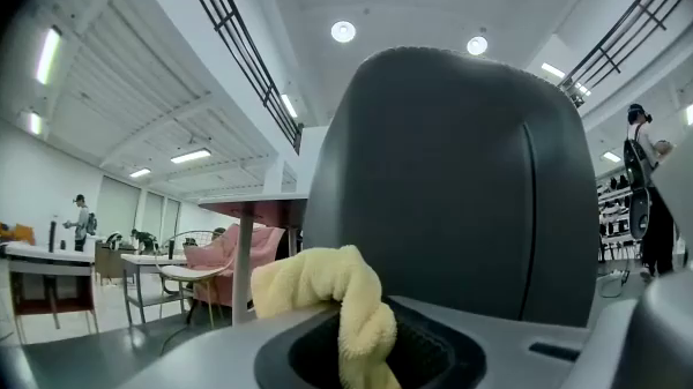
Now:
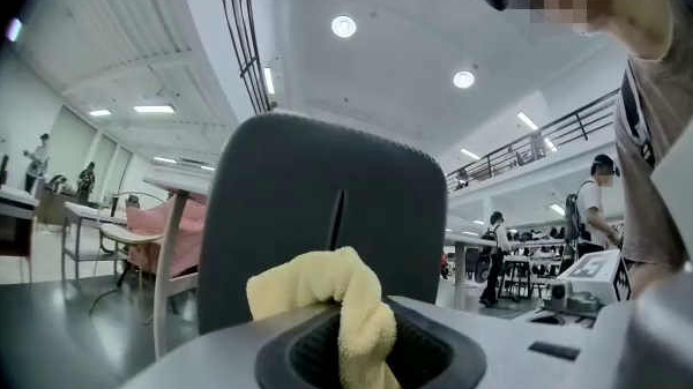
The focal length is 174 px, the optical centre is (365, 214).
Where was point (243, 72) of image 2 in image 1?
[264, 101]
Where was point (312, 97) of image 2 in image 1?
[333, 109]
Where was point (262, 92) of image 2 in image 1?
[287, 117]
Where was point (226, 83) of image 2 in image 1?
[253, 114]
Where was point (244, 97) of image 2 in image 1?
[272, 124]
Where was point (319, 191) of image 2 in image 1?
[485, 125]
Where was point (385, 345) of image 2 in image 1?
on the gripper
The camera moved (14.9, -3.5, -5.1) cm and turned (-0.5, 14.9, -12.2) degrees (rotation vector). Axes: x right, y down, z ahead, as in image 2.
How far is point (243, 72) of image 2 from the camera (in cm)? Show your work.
Same point in image 1: (264, 101)
Lens distortion: too large to triangulate
Depth by eye ~ 212.0 cm
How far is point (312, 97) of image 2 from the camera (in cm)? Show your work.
Same point in image 1: (333, 109)
Lens distortion: too large to triangulate
Depth by eye ~ 611.0 cm
